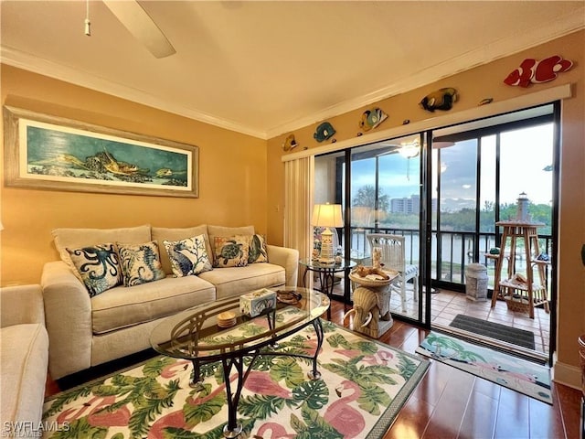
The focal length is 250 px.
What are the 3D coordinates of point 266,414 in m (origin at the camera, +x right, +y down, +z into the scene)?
(-0.14, 1.08, 1.36)

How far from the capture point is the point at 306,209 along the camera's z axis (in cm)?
338

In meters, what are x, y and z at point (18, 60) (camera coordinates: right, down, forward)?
(-2.25, -1.30, 2.02)

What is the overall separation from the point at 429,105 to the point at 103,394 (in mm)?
3286

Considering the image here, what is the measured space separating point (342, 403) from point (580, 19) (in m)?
2.86

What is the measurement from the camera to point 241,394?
1.50 meters

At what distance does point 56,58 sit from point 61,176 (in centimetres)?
99

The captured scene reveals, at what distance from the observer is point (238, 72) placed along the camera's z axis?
2.28 meters

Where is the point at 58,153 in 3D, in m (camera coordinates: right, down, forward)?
(-2.12, -0.60, 2.23)

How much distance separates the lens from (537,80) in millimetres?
1732

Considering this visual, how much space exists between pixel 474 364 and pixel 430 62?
8.15ft

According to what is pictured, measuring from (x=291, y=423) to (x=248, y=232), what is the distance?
231cm

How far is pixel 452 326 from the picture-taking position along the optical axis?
2.50 m

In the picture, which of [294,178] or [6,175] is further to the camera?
[294,178]

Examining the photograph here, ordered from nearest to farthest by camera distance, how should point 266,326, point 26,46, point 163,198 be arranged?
point 266,326 < point 26,46 < point 163,198

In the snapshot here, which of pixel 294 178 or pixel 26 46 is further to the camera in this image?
pixel 294 178

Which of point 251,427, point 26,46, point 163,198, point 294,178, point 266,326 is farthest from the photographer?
point 294,178

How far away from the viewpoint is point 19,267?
6.78 feet

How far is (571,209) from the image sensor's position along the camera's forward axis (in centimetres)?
163

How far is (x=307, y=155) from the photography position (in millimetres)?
3287

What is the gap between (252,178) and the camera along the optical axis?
3.79m

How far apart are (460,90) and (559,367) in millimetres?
2171
